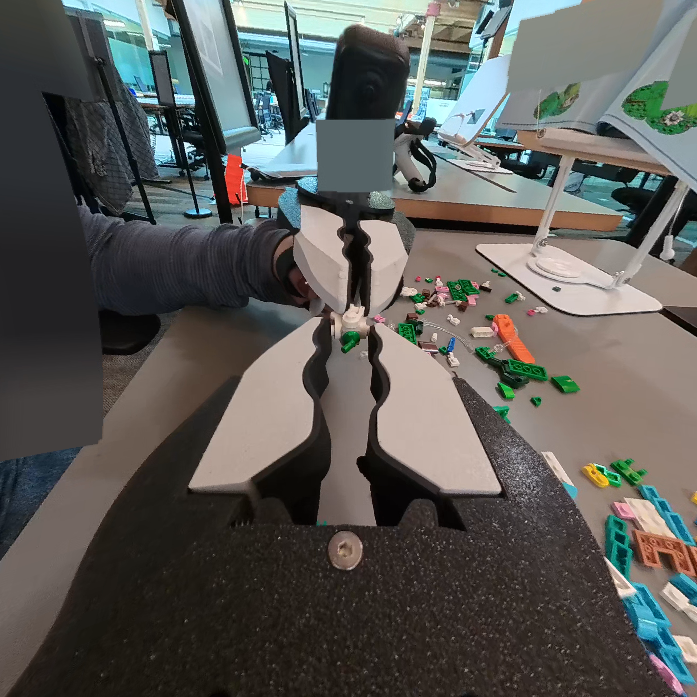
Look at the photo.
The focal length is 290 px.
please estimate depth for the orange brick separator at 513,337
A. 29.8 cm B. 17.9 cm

A. 29.8 cm

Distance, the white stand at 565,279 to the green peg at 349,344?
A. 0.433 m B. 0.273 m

A. 0.433 m

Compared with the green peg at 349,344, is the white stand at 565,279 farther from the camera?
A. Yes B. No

A. Yes

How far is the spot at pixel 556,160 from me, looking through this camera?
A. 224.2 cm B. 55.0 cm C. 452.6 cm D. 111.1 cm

A. 224.2 cm

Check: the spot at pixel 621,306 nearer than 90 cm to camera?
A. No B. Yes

B. Yes

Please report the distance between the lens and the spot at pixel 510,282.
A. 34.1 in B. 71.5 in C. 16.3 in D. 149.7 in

C. 16.3 in

